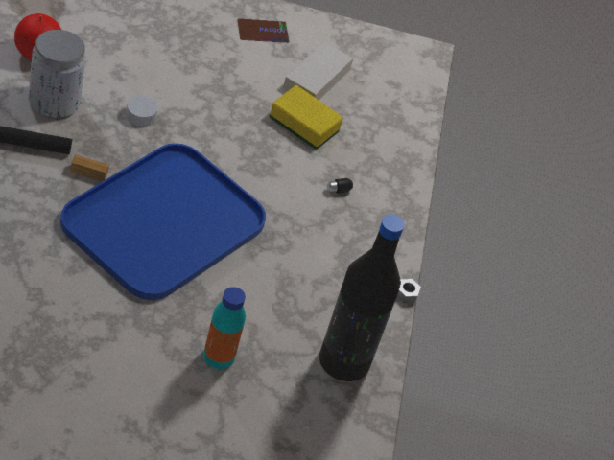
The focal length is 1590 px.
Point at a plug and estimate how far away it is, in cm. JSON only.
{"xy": [340, 185], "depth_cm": 249.1}
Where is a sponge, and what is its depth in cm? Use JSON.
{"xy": [306, 117], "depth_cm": 255.8}
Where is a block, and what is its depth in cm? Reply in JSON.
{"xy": [89, 168], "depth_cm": 241.1}
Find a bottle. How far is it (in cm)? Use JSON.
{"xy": [364, 307], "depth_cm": 214.1}
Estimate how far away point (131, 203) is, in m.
2.40
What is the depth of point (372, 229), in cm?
247.0
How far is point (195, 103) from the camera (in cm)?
257.8
